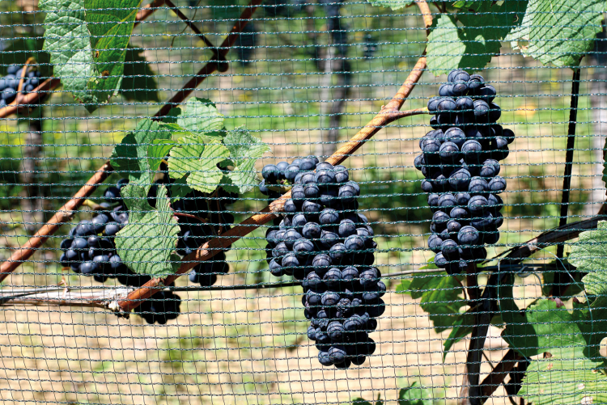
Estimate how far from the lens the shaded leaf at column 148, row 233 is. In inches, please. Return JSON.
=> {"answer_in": 24.0}
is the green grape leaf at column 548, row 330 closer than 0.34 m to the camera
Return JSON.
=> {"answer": false}
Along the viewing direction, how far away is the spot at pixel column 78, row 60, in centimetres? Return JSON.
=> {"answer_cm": 63.4}
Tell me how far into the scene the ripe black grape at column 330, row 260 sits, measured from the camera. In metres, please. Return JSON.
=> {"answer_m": 0.574}
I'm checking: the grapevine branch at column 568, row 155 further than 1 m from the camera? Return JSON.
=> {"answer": false}
